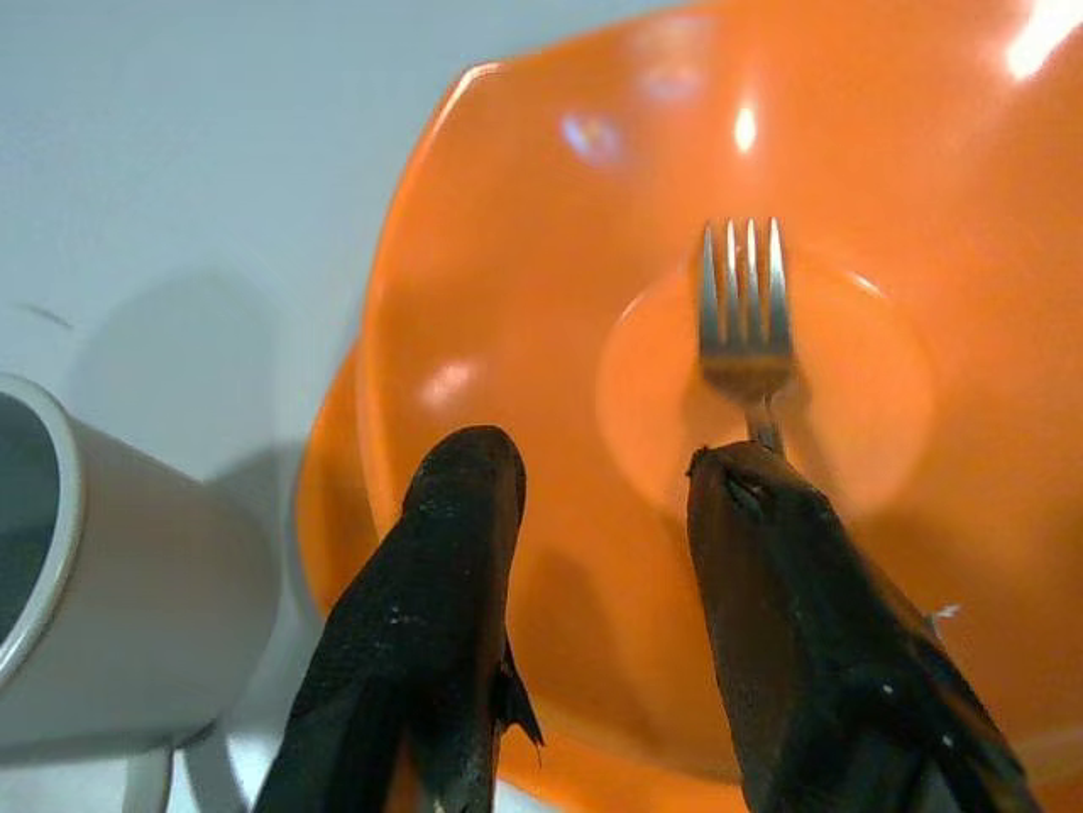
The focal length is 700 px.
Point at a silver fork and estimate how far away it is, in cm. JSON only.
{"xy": [747, 351], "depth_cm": 18.7}
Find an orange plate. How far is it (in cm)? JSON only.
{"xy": [931, 393], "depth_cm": 18.0}
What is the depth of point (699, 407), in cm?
18.6
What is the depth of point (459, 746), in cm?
6.2
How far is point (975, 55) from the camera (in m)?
0.169
